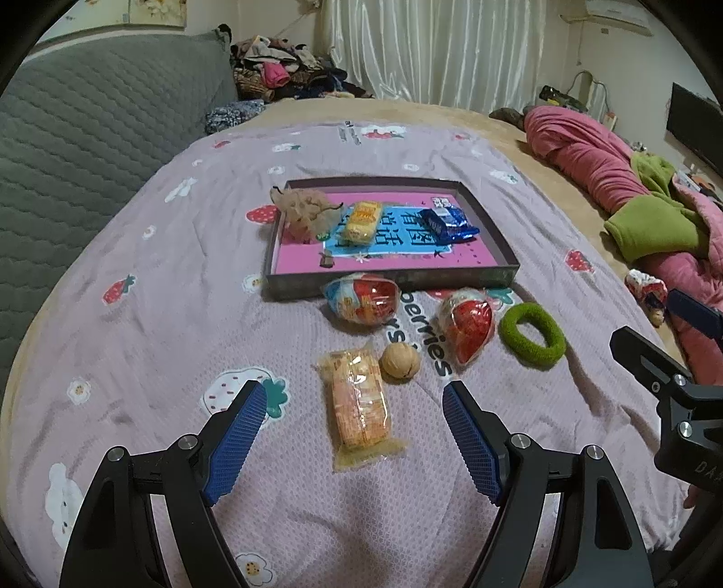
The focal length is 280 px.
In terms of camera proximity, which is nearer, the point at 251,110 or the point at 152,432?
the point at 152,432

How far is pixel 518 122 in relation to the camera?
1.175 metres

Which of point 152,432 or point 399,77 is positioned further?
point 399,77

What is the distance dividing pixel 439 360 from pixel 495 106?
3.114 meters

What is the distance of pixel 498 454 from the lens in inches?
2.65

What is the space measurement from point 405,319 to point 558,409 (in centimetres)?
18.6

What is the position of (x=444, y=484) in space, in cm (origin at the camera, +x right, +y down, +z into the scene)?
(6.5, 12.9, 17.0)

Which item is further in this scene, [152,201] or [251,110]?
[251,110]

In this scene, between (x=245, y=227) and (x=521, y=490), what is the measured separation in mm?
430

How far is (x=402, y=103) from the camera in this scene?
1186 mm

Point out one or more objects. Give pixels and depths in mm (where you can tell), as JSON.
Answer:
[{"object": "walnut", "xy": [400, 360], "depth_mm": 226}, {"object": "pink strawberry-print blanket", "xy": [135, 343], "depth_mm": 240}, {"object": "shallow tray", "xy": [394, 274]}, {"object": "wrapped cracker pack", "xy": [359, 409], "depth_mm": 197}, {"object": "beige scrunchie", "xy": [305, 210], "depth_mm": 343}, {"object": "blue packet", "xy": [447, 224], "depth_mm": 358}]

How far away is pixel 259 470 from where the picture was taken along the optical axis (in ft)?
0.583

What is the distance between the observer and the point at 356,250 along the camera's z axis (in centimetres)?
35.2

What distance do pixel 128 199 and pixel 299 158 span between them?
49.6 cm

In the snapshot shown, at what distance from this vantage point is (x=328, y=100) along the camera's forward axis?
118.9cm

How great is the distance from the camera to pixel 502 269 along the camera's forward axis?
305 mm

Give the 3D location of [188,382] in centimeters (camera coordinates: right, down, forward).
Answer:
(-15.5, 6.7, 21.8)

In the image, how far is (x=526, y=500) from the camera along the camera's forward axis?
0.048 m
